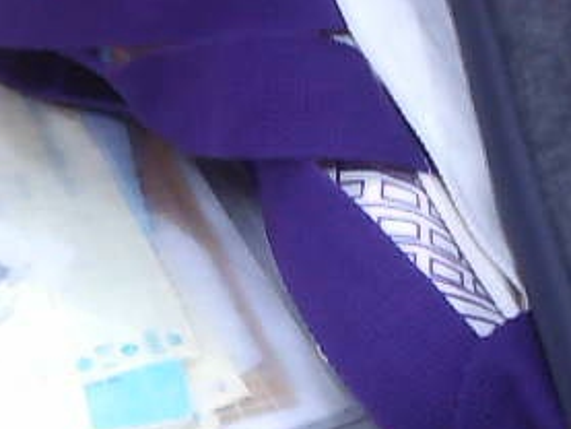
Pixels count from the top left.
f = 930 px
dist the spot at pixel column 402, row 211 to the spot at pixel column 452, row 145 (cm)? Round it. Just the number. 3
The spot at pixel column 48, row 79 — depth (cm)? Round it. Just the number. 34
Depth of the spot at pixel column 400, row 271 from the viewer (cm)? Round it. Just the number. 23
